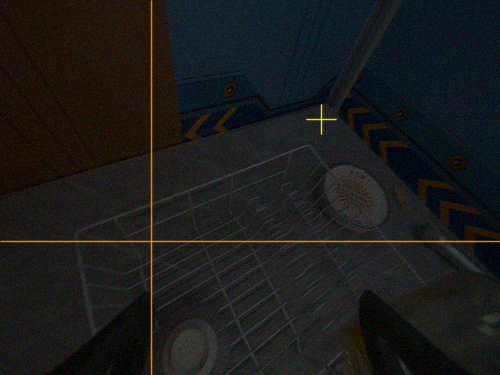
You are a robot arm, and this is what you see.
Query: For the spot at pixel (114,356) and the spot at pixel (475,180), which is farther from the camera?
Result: Comparing the spot at pixel (475,180) and the spot at pixel (114,356), the more distant object is the spot at pixel (475,180).
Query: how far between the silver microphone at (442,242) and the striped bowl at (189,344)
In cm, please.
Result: The silver microphone at (442,242) and the striped bowl at (189,344) are 58.4 centimetres apart.
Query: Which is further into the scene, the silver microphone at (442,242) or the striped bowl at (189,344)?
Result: Comparing the striped bowl at (189,344) and the silver microphone at (442,242), the more distant object is the silver microphone.
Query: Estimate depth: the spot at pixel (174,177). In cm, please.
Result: The spot at pixel (174,177) has a depth from the camera of 50.5 centimetres.
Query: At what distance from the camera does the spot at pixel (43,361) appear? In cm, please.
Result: The camera sees the spot at pixel (43,361) at a depth of 31.6 centimetres.
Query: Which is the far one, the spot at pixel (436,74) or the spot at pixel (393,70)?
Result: Of the spot at pixel (436,74) and the spot at pixel (393,70), the more distant from the viewpoint is the spot at pixel (393,70).
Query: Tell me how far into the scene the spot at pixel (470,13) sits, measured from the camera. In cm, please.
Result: The range from the camera to the spot at pixel (470,13) is 45.0 centimetres.
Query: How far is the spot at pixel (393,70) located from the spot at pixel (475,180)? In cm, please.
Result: The segment joining the spot at pixel (393,70) and the spot at pixel (475,180) has a length of 36.2 centimetres.
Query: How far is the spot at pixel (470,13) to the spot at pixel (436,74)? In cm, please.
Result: The straight-line distance between the spot at pixel (470,13) and the spot at pixel (436,74) is 12.0 centimetres.
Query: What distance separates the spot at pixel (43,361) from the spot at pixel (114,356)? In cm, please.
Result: The distance separating the spot at pixel (43,361) and the spot at pixel (114,356) is roughly 39.5 centimetres.
